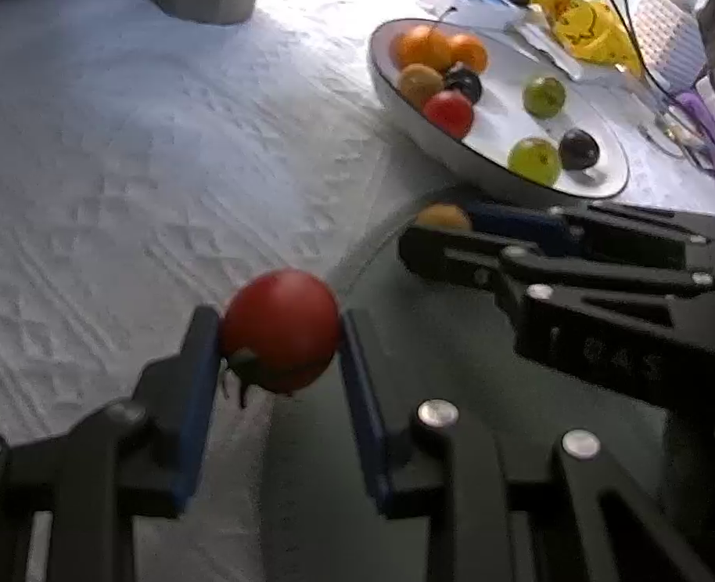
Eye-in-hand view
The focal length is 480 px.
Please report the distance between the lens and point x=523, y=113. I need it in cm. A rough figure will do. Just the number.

30

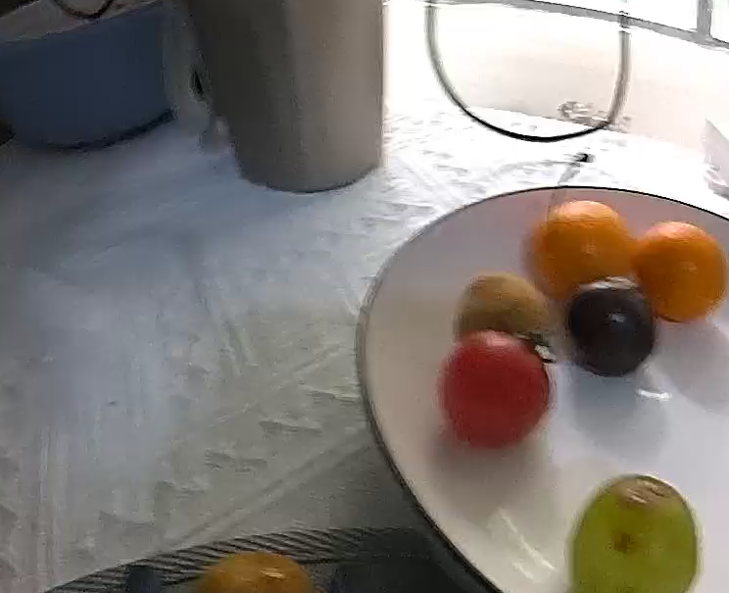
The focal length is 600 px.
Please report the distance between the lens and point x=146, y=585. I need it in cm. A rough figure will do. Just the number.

10

